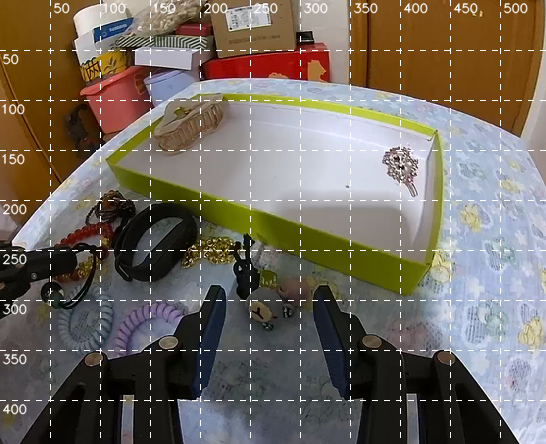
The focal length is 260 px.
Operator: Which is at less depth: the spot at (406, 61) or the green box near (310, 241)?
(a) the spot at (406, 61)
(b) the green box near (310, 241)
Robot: b
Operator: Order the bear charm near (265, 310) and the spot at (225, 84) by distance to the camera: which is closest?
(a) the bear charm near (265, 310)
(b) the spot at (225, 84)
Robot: a
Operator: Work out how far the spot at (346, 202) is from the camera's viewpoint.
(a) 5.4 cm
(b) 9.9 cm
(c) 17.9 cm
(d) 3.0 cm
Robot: c
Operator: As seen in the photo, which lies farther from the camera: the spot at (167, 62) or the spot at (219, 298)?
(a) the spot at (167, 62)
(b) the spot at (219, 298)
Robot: a
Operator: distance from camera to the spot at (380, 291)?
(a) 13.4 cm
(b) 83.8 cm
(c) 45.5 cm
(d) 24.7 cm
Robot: a
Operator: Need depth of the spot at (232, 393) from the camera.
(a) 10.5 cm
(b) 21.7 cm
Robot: a
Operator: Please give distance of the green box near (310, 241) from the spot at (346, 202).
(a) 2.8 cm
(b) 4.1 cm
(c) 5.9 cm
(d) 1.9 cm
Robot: c
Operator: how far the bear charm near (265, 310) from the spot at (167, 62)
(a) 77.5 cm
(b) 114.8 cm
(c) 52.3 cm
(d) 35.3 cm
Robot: a
